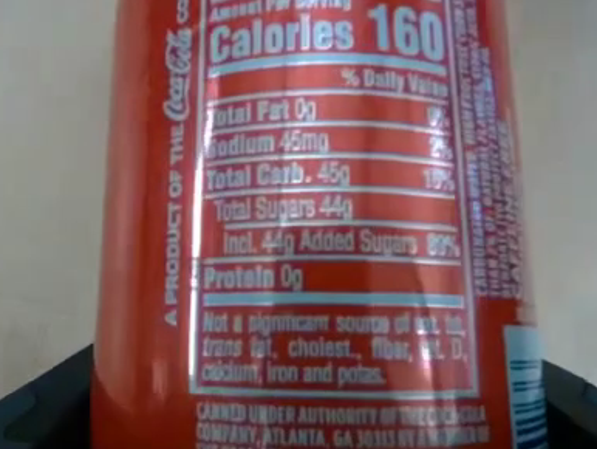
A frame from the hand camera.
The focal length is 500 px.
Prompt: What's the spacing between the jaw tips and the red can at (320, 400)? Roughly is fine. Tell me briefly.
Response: 5 centimeters away.

